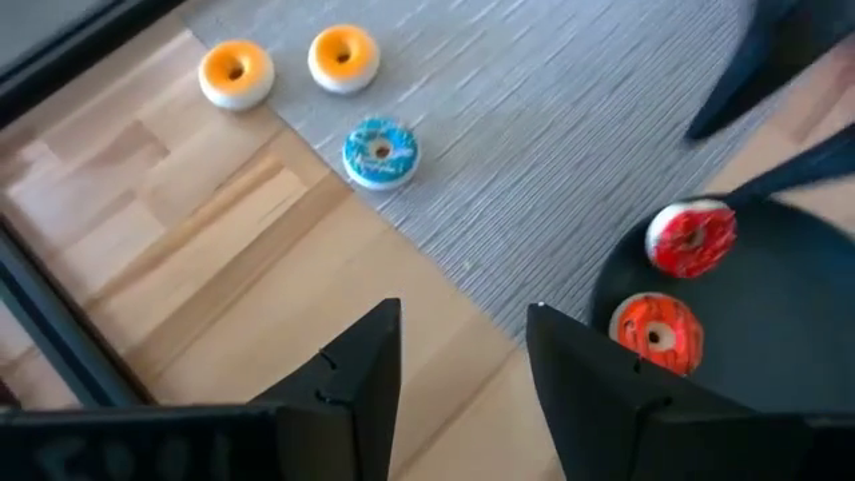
**Question:** Moving the black plate at pixel <770, 302> horizontally to reach the small blue donut at pixel <381, 146>: right or left?
**Answer:** left

**Question:** For the red donut at pixel <692, 227> to reach the location of the yellow donut at pixel <235, 68>, what distances along the camera's left/right, up/down and forward/back are needed? (in inches)
**Answer:** 11.5 inches to the left, 4.5 inches up, 2.2 inches forward

**Question:** As the frame is displayed, does the yellow donut at pixel <235, 68> sit down or up from the small blue donut at pixel <381, 146>?
**Answer:** up

**Question:** To get to the red donut at pixel <692, 227>, what vertical direction in the photo does the black plate at pixel <770, 302> need to move in?
**Answer:** up

